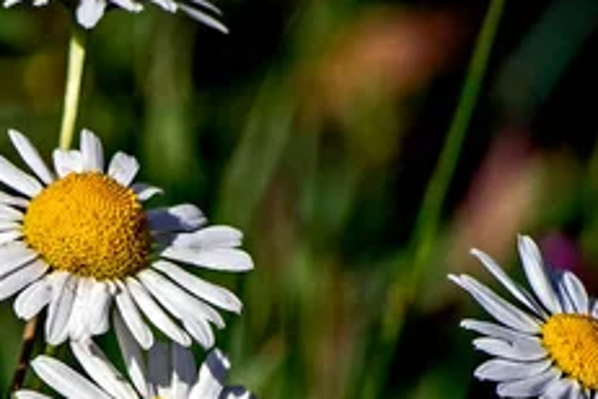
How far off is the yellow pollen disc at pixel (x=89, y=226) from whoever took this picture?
0.231 m.
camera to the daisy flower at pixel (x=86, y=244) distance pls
0.230 m.
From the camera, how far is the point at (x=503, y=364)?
0.229 m.
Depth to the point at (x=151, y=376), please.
0.239 m.
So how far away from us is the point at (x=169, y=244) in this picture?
0.238 m.
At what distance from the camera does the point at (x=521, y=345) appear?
0.234 m.
